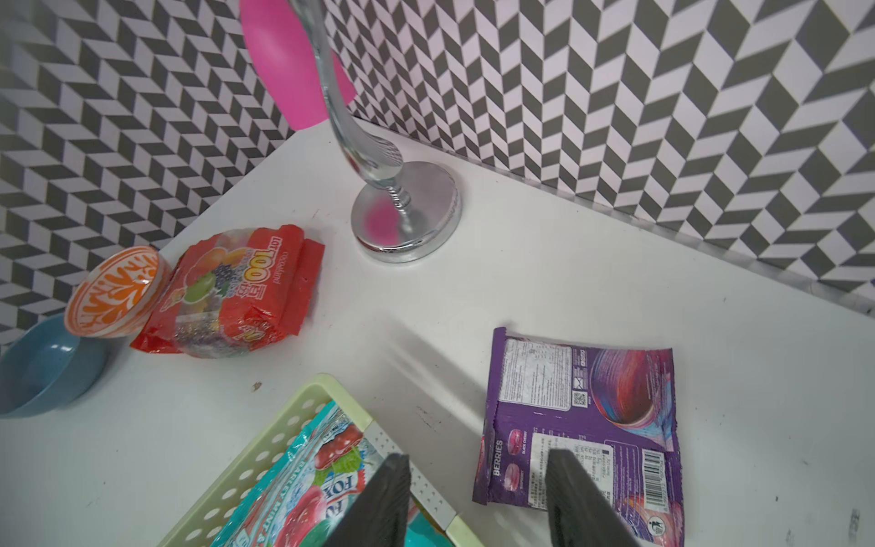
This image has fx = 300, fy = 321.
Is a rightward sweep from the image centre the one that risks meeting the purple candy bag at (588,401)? yes
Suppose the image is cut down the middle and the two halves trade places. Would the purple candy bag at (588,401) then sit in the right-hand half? no
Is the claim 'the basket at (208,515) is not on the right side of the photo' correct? yes
